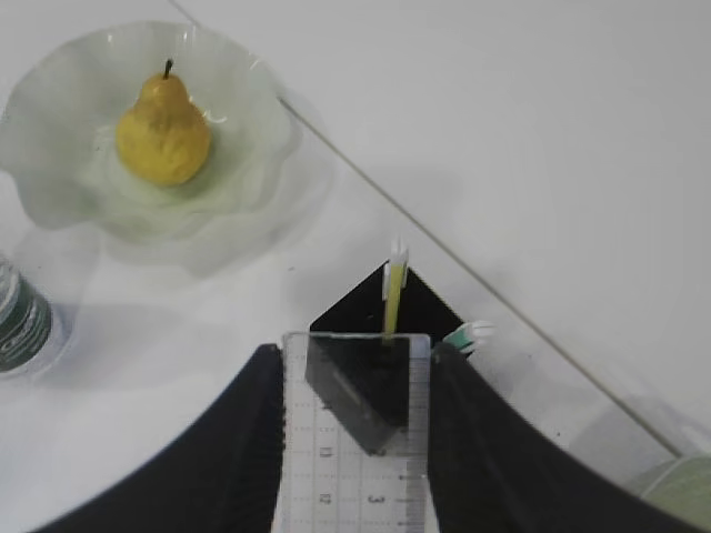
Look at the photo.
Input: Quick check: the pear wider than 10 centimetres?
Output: No.
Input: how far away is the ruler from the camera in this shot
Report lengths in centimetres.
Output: Approximately 12.2 centimetres.
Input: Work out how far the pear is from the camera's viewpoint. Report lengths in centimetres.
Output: Approximately 41.7 centimetres.
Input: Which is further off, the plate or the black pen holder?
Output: The plate.
